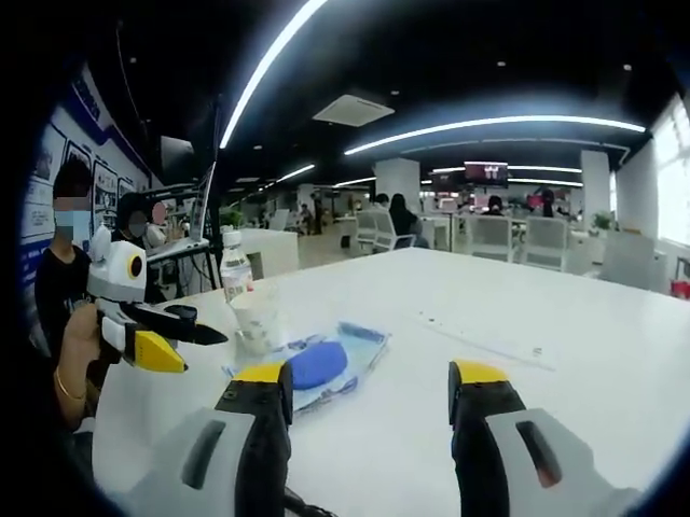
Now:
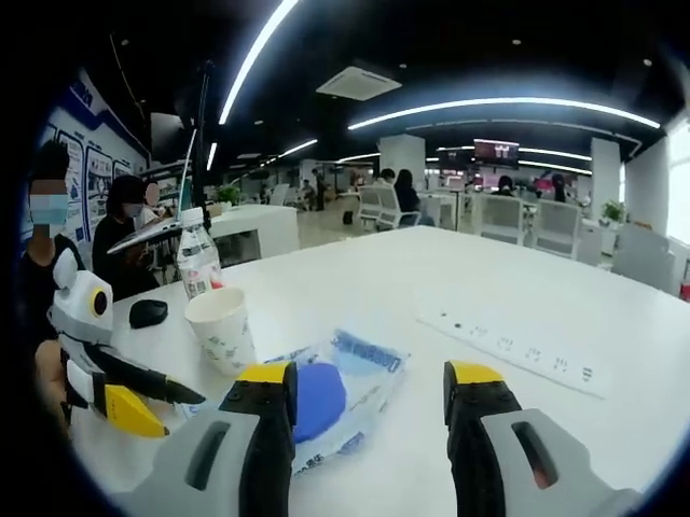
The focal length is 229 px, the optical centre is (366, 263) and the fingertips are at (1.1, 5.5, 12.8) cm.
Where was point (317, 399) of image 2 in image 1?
[325, 362]
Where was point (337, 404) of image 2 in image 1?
[341, 364]
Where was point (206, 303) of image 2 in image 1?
[248, 296]
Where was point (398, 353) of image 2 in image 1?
[383, 333]
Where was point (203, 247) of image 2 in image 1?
[241, 261]
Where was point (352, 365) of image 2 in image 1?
[351, 342]
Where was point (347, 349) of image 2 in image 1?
[348, 333]
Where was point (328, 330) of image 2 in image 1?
[333, 324]
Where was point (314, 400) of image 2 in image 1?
[324, 362]
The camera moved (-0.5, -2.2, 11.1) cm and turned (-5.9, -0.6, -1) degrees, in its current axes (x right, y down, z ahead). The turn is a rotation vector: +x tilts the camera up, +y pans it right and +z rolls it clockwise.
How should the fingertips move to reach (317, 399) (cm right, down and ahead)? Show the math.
Same point in image 1: (325, 362)
Lens distortion: too large to triangulate
Depth ~ 16.9 cm
Right of the camera ~ -4.2 cm
Down from the camera ~ 11.8 cm
From the fingertips = (right, down, depth) - fingertips = (-4.2, 11.8, 16.9) - (1.1, 5.5, 12.8) = (-5.3, 6.3, 4.1) cm
Would closing now pinch that exact spot? no
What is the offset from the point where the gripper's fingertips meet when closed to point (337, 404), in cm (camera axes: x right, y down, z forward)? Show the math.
Same point in image 1: (341, 364)
Lens distortion: too large to triangulate
Depth ~ 16.3 cm
Right of the camera ~ -2.4 cm
Down from the camera ~ 11.8 cm
From the fingertips = (right, down, depth) - fingertips = (-2.4, 11.8, 16.3) - (1.1, 5.5, 12.8) = (-3.5, 6.3, 3.5) cm
Would closing now pinch that exact spot? no
